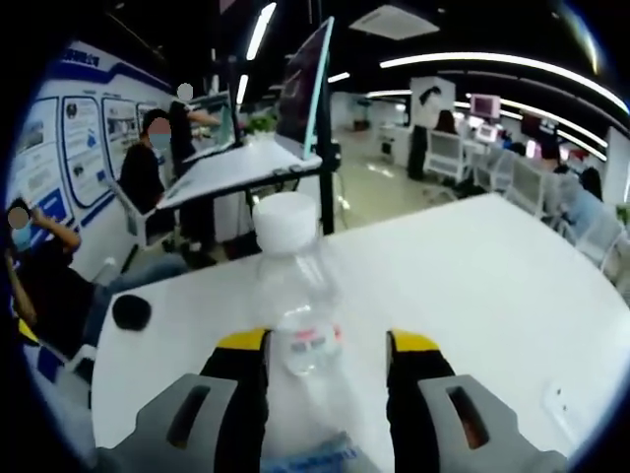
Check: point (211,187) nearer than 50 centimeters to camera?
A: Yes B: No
A

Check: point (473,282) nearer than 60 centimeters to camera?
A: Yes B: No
A

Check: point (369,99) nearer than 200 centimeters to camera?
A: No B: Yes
A

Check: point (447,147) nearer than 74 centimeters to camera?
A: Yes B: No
B

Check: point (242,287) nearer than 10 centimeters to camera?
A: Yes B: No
B

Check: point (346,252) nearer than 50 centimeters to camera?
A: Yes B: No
A

